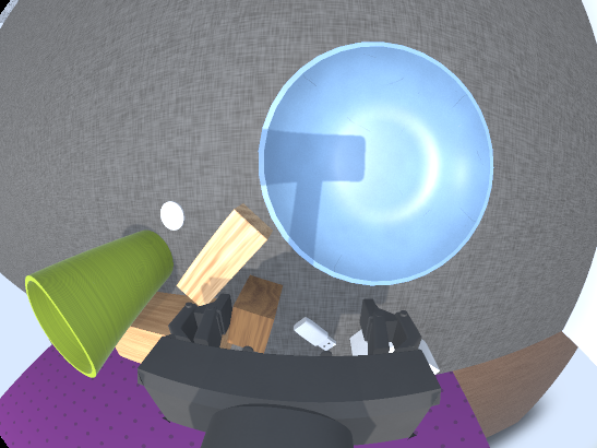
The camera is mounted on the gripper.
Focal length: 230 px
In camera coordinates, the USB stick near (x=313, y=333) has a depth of 174 millimetres.
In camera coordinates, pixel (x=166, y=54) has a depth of 128 millimetres.
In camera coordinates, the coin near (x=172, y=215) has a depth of 161 millimetres.
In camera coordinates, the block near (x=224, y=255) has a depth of 147 millimetres.
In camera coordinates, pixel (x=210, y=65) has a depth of 131 millimetres.
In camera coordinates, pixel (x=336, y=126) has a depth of 134 millimetres.
